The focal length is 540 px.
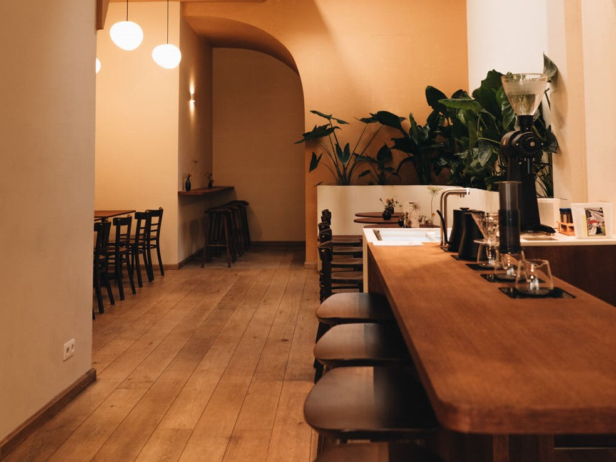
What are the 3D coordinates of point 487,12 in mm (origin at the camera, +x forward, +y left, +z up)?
(6114, -2033, 2464)

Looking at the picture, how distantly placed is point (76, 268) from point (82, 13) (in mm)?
1435

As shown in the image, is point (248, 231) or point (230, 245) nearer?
point (230, 245)

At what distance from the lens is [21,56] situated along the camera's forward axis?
2.42m

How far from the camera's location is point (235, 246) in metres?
9.34

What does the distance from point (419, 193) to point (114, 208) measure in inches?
167

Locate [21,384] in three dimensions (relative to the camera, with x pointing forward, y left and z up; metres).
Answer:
(2.46, 1.31, -0.70)

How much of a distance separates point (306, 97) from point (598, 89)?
5.24m

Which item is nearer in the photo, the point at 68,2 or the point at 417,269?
the point at 417,269

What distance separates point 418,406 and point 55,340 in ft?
7.04

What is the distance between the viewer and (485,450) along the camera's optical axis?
1504mm

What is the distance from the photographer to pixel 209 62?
10004mm

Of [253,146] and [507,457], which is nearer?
[507,457]

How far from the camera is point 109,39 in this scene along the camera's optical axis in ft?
24.3

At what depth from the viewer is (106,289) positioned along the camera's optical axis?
6073 millimetres

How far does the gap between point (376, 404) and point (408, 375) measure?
0.24m

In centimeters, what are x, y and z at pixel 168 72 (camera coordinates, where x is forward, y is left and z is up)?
(745, 193, 219)

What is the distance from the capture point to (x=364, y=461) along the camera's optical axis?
1147mm

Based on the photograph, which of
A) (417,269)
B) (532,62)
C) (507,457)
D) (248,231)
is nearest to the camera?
(507,457)

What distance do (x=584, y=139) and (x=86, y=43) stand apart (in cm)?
296

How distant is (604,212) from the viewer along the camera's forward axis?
2.62 meters

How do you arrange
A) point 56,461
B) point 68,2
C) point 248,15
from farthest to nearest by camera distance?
point 248,15, point 68,2, point 56,461

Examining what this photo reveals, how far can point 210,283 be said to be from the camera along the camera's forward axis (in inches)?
257
